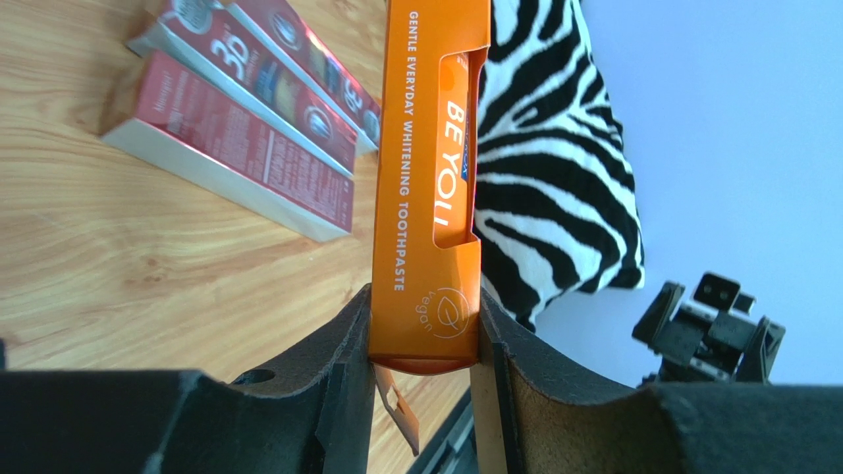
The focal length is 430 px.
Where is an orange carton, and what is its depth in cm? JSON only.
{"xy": [425, 267], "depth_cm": 12.1}
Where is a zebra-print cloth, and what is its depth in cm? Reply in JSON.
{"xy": [557, 226], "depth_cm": 68.5}
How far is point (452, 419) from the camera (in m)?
0.575
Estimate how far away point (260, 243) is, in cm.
35.3
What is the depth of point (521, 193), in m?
0.678
